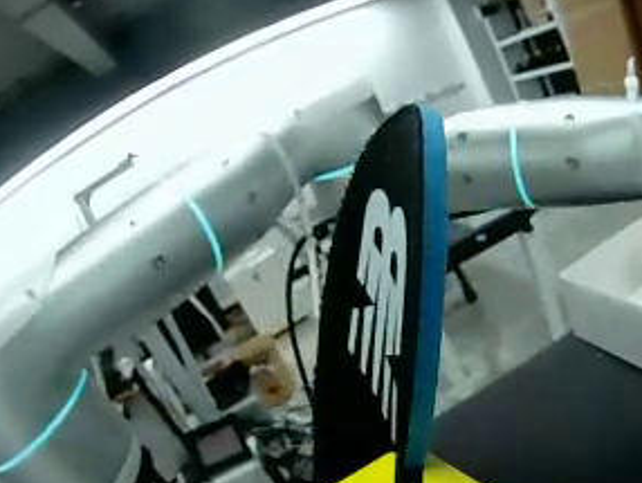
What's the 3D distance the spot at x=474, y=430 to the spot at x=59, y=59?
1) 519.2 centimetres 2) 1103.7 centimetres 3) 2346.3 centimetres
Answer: 1) 519.2 centimetres
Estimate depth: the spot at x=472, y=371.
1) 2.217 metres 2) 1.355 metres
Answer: 1) 2.217 metres
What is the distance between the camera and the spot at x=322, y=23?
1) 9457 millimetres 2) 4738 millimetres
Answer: 2) 4738 millimetres
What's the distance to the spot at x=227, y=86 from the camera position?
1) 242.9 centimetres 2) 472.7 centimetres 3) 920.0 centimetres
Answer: 2) 472.7 centimetres
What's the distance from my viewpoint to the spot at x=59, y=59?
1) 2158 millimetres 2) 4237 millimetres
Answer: 2) 4237 millimetres
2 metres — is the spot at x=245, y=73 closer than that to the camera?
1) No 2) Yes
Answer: 1) No
